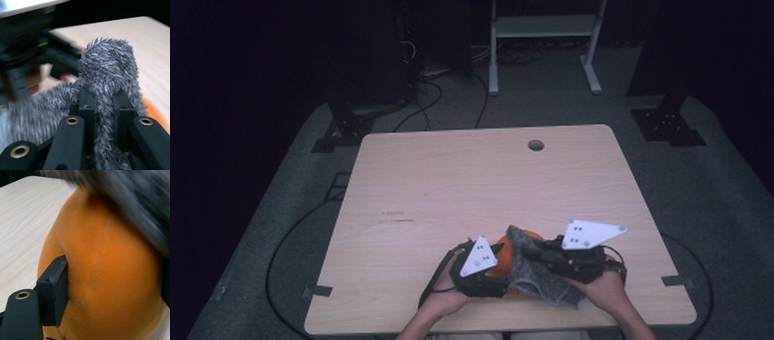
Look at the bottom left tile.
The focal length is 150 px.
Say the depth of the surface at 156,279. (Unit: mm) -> ~80 millimeters
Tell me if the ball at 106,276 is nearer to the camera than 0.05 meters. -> no
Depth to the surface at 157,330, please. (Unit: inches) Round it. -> ~6 inches
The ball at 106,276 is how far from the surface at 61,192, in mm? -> ~420 millimeters
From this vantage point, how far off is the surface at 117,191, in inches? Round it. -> ~3 inches
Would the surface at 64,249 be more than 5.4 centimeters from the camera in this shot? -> yes
